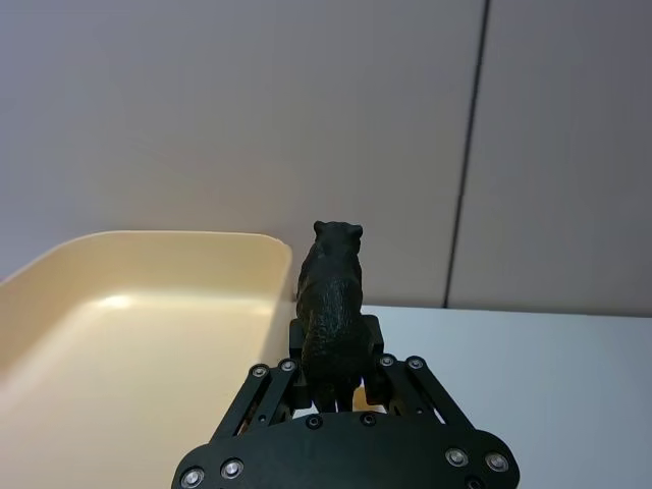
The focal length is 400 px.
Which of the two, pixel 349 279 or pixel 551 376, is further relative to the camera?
pixel 551 376

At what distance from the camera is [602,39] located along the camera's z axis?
1.000 feet

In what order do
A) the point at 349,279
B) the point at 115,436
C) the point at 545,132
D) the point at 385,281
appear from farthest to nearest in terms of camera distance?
the point at 385,281, the point at 545,132, the point at 115,436, the point at 349,279

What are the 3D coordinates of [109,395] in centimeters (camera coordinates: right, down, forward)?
(-18.4, 12.9, 34.0)

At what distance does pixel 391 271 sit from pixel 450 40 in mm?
225

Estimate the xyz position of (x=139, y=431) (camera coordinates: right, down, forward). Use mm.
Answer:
(-146, 147, 312)

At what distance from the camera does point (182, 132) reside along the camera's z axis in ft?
1.220

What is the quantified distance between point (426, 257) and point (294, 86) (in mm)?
212

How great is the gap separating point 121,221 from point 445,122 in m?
0.343

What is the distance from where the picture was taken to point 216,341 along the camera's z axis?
385 mm

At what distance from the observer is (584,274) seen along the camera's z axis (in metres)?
0.410

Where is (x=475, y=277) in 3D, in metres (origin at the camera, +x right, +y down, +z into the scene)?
(0.160, 0.035, 0.425)

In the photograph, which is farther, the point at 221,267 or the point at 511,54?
the point at 221,267

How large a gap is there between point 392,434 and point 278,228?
322 millimetres

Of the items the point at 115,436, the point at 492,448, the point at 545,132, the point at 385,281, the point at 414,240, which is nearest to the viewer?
the point at 492,448

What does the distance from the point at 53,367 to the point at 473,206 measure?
16.45 inches

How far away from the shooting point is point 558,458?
11.42 inches

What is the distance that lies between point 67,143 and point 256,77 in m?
0.201

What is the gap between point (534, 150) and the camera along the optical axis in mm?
352

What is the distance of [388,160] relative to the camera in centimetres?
36.9

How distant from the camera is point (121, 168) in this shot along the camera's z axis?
1.299 feet

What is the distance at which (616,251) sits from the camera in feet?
1.291
